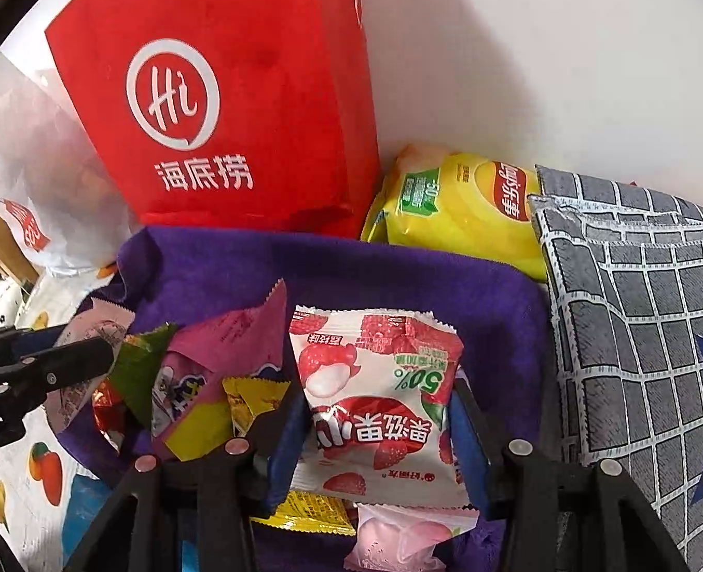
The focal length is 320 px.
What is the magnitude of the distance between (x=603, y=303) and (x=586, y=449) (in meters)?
0.085

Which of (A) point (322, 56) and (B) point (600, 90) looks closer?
(A) point (322, 56)

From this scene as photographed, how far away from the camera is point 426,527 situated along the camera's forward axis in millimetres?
99

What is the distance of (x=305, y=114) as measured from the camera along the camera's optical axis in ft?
0.503

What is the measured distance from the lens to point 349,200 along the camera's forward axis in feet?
0.675

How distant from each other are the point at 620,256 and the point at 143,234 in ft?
1.347

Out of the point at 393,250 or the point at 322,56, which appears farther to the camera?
the point at 393,250

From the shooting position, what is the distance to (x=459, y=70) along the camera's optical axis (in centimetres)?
21.4

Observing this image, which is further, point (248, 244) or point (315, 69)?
point (248, 244)

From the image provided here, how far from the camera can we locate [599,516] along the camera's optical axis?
0.040 metres

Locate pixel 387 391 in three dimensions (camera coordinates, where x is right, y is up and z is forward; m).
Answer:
(0.011, -0.034, 0.098)

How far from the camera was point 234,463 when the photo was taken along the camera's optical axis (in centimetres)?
6.9

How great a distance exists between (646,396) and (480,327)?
0.128 m

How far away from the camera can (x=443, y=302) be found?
200mm

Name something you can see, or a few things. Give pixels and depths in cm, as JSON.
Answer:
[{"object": "soft pink pouch", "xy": [403, 538], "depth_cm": 10.2}, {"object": "yellow chips bag", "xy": [466, 216], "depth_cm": 21.5}, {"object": "white-and-red strawberry packet", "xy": [377, 398], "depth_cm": 9.8}, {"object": "white wall", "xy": [554, 55], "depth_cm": 17.3}, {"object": "yellow wrapper", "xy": [315, 509], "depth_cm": 12.3}, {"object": "grey checked fabric bag", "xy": [647, 315], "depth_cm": 15.7}]

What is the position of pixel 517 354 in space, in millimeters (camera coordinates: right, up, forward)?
(91, -37, 157)

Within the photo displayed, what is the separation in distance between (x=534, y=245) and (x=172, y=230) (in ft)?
0.990

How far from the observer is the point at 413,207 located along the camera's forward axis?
8.69 inches
